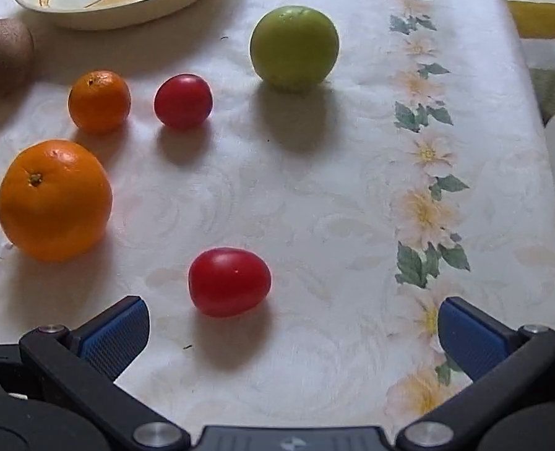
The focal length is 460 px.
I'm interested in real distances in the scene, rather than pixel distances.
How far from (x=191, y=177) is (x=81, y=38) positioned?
0.160 meters

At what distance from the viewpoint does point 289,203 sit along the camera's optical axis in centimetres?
23.0

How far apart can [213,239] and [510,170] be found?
0.166 meters

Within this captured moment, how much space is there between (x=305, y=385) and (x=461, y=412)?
12.7 cm

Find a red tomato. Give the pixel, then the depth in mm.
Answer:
[228,282], 186 mm

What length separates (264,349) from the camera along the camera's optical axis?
7.55 inches

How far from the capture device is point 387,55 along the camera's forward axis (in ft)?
0.951

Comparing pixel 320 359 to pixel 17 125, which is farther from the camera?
pixel 17 125

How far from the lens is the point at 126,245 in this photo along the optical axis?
0.216 metres

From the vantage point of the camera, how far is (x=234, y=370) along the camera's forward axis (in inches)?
7.34

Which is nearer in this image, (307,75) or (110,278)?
(110,278)

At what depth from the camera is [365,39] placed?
299 millimetres

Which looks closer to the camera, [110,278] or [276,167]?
[110,278]

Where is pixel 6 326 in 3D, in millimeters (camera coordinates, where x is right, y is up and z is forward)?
(-129, -50, 189)

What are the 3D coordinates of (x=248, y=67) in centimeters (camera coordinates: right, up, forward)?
(-1.9, 10.0, 28.1)

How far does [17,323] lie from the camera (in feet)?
0.627

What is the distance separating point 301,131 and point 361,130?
35 millimetres

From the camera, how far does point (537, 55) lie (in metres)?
0.465
